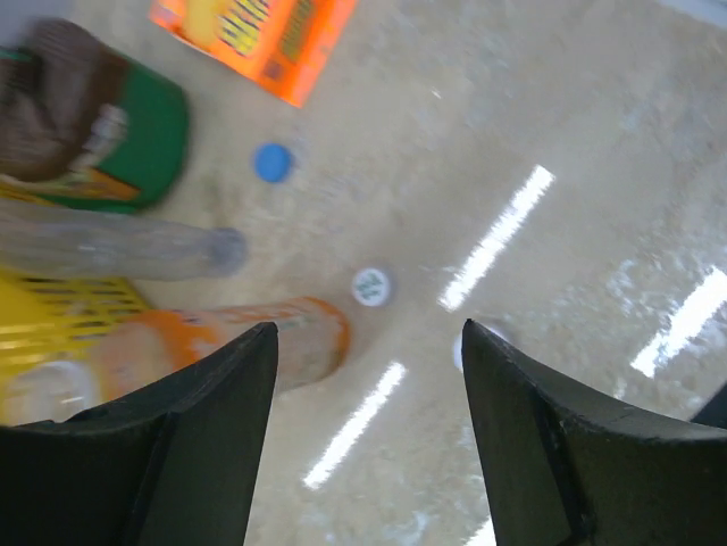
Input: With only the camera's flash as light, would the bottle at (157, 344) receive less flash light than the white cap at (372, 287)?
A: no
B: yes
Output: A
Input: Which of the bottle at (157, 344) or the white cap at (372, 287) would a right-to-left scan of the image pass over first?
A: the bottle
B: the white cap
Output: B
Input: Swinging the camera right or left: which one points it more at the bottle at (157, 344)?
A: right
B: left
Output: B
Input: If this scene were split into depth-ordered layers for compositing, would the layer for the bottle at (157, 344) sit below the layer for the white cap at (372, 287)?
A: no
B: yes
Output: A
